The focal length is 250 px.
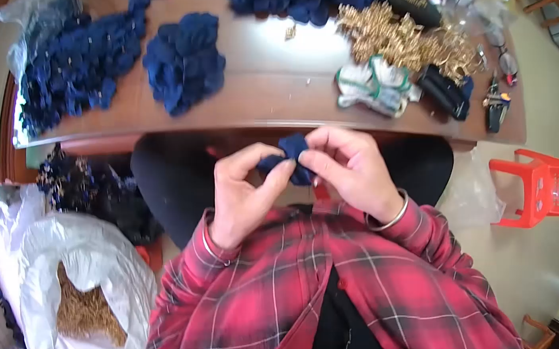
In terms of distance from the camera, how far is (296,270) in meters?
0.218

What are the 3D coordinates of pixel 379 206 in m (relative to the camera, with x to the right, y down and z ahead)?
(0.103, 0.034, 0.239)

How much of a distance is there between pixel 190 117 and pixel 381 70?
29.0 centimetres

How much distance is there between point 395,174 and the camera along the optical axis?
0.410m

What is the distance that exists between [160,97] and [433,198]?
0.529 m

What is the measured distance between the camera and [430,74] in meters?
0.330

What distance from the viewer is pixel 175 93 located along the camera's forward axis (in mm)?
302

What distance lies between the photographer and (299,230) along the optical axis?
0.320m

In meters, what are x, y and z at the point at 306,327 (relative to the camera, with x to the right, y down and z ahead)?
(0.017, 0.112, 0.154)

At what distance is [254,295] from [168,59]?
0.975ft

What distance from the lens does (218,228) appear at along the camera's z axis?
265 mm

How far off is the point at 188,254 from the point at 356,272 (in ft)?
0.694

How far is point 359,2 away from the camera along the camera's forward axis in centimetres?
29.3

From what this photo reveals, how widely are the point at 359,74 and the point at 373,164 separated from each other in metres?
0.164

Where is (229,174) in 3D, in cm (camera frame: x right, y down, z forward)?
(-5.0, 0.0, 24.3)

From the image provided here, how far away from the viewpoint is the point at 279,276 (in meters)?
0.218

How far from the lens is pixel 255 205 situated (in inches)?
9.87
